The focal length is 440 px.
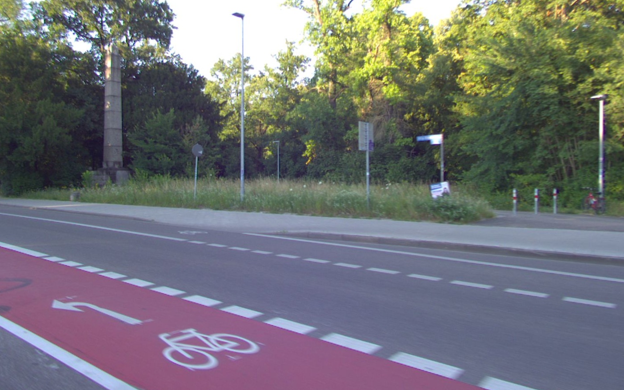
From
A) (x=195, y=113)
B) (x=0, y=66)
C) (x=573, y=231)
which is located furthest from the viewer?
(x=195, y=113)

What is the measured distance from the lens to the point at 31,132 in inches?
1095

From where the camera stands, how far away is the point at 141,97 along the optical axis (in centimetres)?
3535

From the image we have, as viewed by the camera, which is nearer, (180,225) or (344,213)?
(180,225)

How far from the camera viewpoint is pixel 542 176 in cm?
2209

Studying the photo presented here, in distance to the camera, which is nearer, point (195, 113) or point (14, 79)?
point (14, 79)

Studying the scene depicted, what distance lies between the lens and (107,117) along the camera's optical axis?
33745 millimetres

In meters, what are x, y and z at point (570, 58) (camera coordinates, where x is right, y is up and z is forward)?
(11.04, 5.76, 20.07)

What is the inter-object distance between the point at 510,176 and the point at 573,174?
307 centimetres

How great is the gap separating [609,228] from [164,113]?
31460 millimetres

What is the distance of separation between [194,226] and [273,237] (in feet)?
13.5

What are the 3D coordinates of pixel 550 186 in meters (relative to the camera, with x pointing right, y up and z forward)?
(10.97, 0.42, 21.97)

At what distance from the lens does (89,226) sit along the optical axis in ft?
45.9

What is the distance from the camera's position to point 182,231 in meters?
13.3

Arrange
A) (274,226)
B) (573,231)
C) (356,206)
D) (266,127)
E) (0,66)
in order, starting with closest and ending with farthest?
(573,231) → (274,226) → (356,206) → (0,66) → (266,127)

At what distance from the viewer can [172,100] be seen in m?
36.0

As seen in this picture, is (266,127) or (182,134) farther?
(266,127)

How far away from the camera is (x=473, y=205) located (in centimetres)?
1473

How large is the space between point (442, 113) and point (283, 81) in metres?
22.2

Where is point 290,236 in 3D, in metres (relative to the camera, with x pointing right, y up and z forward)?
(-0.63, -1.12, 12.32)

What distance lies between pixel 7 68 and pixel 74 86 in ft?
19.7

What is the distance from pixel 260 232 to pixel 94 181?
25310 mm

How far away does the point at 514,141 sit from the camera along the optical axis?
23.4 metres
